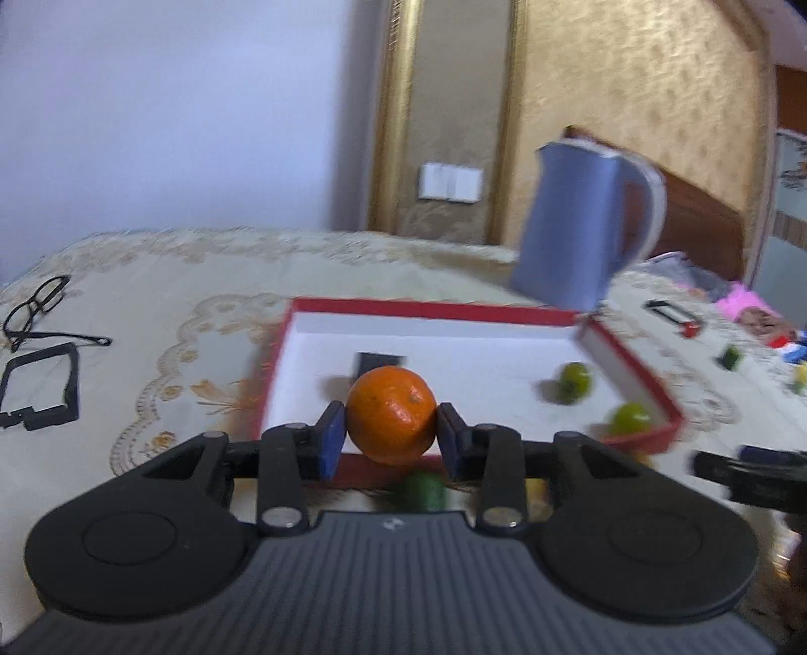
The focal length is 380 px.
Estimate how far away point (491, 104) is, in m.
0.88
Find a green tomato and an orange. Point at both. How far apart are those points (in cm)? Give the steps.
Green tomato: at (575, 378), depth: about 27.7 cm
Orange: at (391, 417), depth: about 12.8 cm
Gap in the image plane: about 14.8 cm
Depth gap = 27.7 - 12.8 = 14.9 cm
Straight-line distance = sqrt(gap in the image plane^2 + depth gap^2) = sqrt(14.8^2 + 14.9^2) = 21.0 cm
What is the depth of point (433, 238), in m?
1.00
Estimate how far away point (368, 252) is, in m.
0.60
